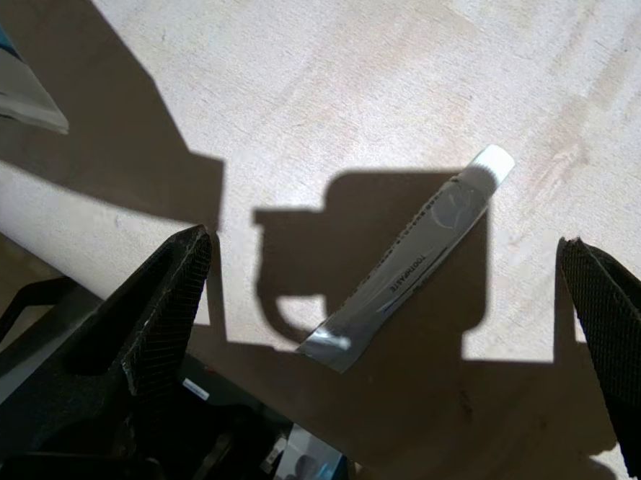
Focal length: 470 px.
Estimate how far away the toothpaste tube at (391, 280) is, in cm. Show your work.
Actual size ≈ 7.7 cm
Edge pixels: (319, 362), (506, 152)
Size in pixels = √((506 - 319)² + (362 - 152)²) = 281 px
Distance = focal length × actual size / size in pixels = 470 × 7.7 / 281 = 12.9 cm
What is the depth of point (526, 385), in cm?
13.1
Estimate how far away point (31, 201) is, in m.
0.136
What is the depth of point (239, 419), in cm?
71.9
